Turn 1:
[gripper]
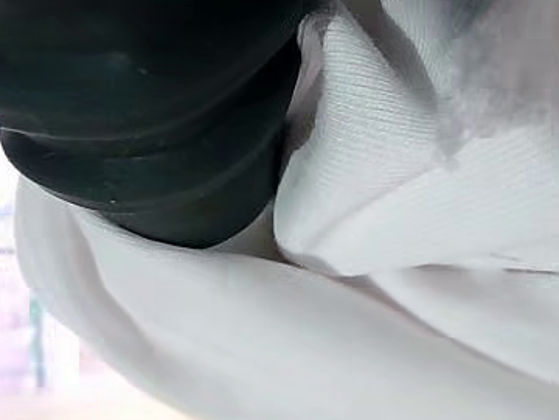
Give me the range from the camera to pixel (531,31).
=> The distance between the lens and pixel (531,31) is 6.0 cm.
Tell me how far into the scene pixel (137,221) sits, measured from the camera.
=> Relative to the camera, pixel (137,221) sits at a depth of 8.2 cm.
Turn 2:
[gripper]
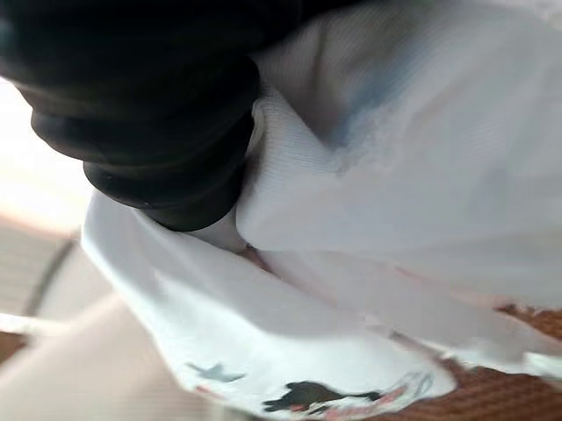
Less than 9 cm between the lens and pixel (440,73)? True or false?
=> True
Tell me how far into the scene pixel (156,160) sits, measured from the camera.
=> Pixel (156,160) is at a depth of 5.8 cm.
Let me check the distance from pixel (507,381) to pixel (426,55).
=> The segment joining pixel (507,381) and pixel (426,55) has a length of 23.6 cm.
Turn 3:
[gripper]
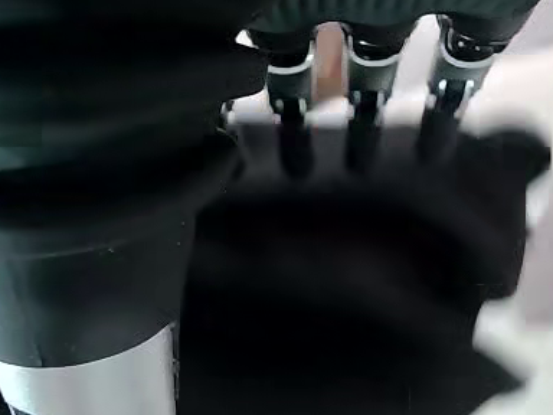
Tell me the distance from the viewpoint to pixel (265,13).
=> In this image, the depth of pixel (265,13) is roughly 8.2 cm.
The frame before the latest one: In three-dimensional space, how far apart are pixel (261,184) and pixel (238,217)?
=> Taking depth into account, pixel (261,184) and pixel (238,217) are 1.4 cm apart.
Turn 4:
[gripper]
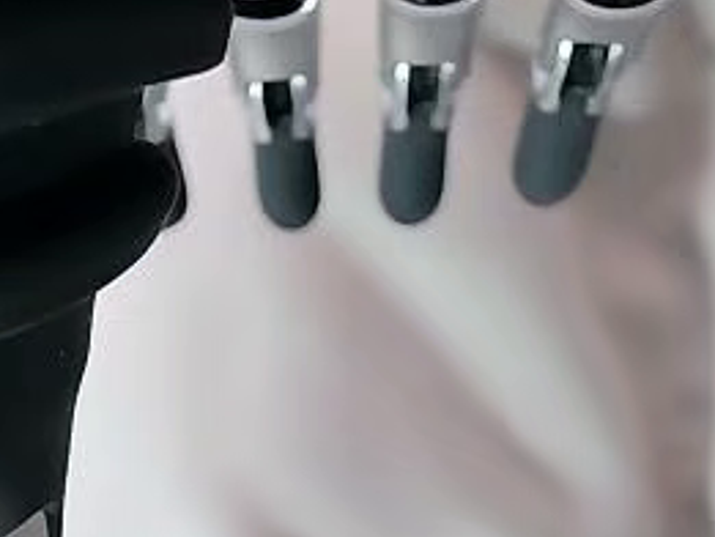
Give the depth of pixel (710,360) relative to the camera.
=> Pixel (710,360) is at a depth of 33.8 cm.
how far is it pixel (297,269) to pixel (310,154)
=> Taking depth into account, pixel (297,269) and pixel (310,154) are 15.3 cm apart.
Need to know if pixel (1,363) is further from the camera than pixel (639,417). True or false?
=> False
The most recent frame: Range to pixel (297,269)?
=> The camera is separated from pixel (297,269) by 31.5 cm.
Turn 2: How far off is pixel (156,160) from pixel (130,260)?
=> Going straight from pixel (130,260) to pixel (156,160) covers 3.5 cm.
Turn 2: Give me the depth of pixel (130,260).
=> The distance from the camera to pixel (130,260) is 7.8 cm.
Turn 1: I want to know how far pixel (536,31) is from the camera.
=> As far as I can tell, pixel (536,31) is 6.1 cm from the camera.
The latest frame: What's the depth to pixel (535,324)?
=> As far as I can tell, pixel (535,324) is 31.2 cm from the camera.
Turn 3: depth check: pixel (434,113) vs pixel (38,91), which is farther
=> Of pixel (434,113) and pixel (38,91), the more distant from the viewpoint is pixel (434,113).
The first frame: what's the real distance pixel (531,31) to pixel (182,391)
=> Going straight from pixel (531,31) to pixel (182,391) covers 9.9 cm.
